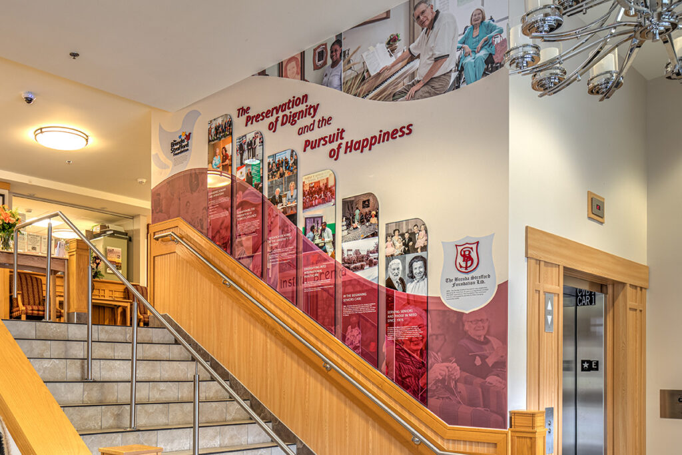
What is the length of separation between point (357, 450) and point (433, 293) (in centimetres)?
130

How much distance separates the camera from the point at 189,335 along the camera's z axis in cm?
625

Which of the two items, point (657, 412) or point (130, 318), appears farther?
point (130, 318)

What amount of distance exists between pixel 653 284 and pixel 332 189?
319cm

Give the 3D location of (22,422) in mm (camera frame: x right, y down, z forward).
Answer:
(-1183, 722, 2406)

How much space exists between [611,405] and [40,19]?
557 cm

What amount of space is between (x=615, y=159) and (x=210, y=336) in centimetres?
396

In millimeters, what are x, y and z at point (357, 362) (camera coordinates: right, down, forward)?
(123, 974, 4691)

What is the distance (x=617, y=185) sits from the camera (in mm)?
5633

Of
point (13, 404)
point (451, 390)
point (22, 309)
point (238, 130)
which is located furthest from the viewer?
point (22, 309)

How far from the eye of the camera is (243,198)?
592cm

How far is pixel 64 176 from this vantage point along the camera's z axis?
10.0 metres

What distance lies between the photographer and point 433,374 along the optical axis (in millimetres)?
4215

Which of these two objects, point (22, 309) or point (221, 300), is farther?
point (22, 309)

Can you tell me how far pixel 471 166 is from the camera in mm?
4258

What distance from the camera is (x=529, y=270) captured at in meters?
4.17

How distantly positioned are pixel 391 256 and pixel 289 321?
1.18 m

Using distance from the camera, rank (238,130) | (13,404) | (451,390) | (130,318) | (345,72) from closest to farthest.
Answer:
(13,404) < (451,390) < (345,72) < (238,130) < (130,318)

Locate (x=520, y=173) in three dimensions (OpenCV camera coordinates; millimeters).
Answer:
(1159, -348, 4184)

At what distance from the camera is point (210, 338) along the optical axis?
19.8 feet

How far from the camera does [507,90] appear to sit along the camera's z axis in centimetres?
411

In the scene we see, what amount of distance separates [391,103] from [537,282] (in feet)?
5.43

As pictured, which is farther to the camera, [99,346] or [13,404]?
[99,346]
